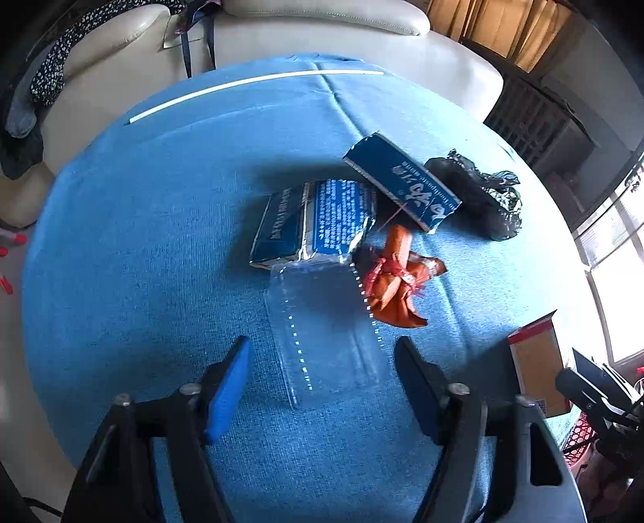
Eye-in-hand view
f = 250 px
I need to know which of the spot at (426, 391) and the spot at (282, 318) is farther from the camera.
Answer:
the spot at (282, 318)
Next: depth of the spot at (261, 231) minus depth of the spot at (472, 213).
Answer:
roughly -4.4 cm
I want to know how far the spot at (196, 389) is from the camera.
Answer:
roughly 7.1 cm
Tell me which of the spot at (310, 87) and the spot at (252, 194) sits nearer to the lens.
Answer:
the spot at (252, 194)
